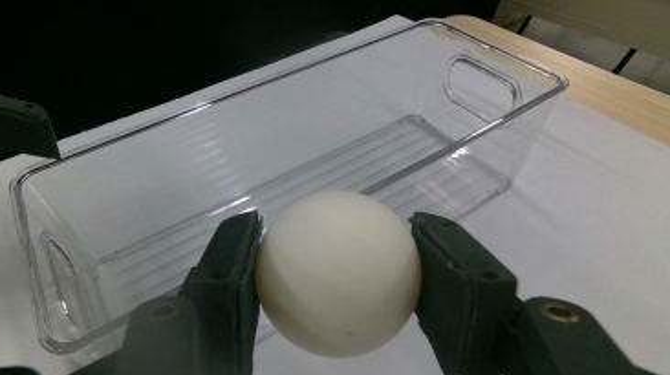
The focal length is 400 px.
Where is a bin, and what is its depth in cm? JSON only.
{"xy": [279, 165], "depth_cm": 26.7}
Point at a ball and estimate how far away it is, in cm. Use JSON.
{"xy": [337, 275], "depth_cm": 8.4}
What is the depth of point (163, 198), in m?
0.232
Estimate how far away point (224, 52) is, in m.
0.811
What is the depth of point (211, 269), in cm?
7.8
